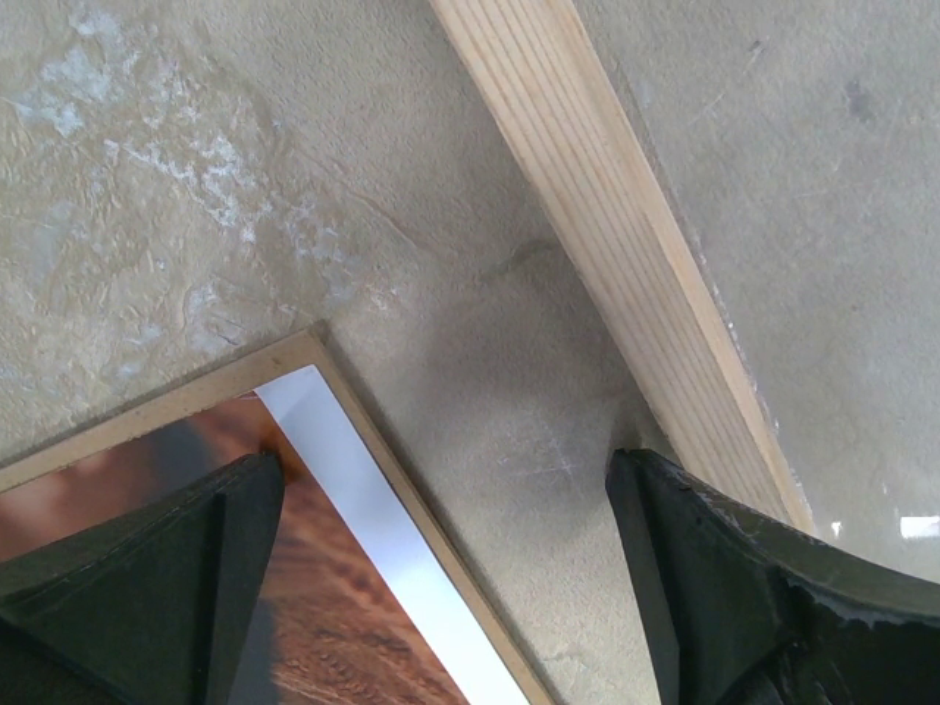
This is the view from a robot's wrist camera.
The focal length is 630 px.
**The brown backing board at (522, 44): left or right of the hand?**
right

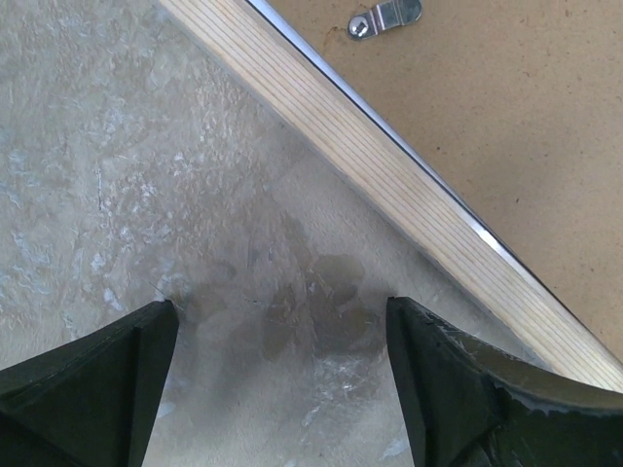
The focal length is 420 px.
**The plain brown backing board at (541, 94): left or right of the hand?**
right

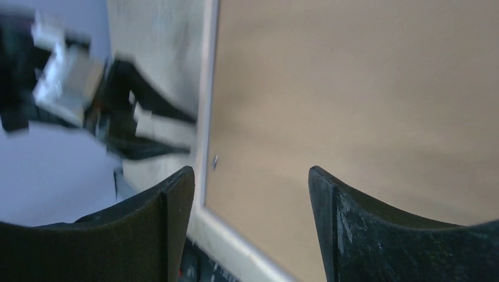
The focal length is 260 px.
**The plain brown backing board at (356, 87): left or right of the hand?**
right

